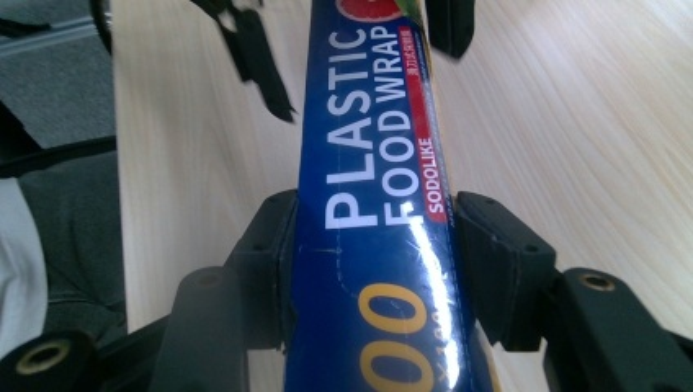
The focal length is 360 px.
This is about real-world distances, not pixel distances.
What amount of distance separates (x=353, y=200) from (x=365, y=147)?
0.055 feet

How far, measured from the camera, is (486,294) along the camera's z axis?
0.259ft

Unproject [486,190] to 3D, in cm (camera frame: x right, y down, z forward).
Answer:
(10.7, -0.5, 26.8)

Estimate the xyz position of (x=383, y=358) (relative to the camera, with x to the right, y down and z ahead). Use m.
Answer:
(0.008, 0.033, 0.072)

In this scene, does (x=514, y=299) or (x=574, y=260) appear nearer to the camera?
(x=514, y=299)

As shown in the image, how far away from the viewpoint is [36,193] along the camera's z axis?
1.155ft

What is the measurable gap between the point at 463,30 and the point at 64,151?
1.714ft

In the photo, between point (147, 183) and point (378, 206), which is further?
point (147, 183)

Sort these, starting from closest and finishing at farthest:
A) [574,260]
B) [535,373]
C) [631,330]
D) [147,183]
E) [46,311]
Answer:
[631,330] → [535,373] → [574,260] → [147,183] → [46,311]

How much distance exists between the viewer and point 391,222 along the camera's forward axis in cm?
8.7

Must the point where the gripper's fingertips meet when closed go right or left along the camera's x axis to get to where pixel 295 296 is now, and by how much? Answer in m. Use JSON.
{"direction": "left", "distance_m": 0.020}

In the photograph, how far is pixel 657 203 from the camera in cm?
26.5

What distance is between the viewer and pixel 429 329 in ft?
0.242

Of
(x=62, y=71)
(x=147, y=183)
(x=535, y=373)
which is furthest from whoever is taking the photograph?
(x=62, y=71)

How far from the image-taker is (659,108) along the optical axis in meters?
0.299

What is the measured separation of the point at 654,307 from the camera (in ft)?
0.770

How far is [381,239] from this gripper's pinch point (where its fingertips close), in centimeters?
2.7

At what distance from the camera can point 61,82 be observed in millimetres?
1089

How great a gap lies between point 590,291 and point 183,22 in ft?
1.254

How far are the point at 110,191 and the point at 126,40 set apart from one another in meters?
0.148

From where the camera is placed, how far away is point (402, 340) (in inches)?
2.88

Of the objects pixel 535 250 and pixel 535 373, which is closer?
pixel 535 250

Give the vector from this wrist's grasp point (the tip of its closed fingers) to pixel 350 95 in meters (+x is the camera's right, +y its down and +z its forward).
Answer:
(-0.007, -0.041, 0.003)

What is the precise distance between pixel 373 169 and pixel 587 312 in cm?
5.6

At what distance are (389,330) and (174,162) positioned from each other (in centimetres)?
25.2

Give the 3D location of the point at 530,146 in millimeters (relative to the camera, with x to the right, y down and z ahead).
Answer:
(149, -41, 283)

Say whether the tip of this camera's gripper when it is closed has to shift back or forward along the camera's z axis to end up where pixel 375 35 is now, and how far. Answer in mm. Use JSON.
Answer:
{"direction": "forward", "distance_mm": 23}
